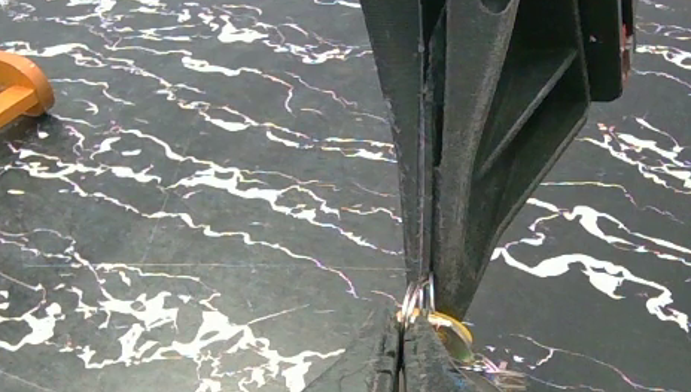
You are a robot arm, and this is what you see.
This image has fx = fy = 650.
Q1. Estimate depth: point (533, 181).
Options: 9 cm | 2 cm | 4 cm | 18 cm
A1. 18 cm

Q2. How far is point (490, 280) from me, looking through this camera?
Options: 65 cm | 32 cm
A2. 32 cm

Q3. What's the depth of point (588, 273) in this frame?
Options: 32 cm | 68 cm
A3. 32 cm

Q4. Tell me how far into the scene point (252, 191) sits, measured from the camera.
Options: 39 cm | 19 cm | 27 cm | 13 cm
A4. 39 cm

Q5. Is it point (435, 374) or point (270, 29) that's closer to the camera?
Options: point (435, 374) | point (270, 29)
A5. point (435, 374)

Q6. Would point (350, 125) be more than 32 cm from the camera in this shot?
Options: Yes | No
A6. Yes

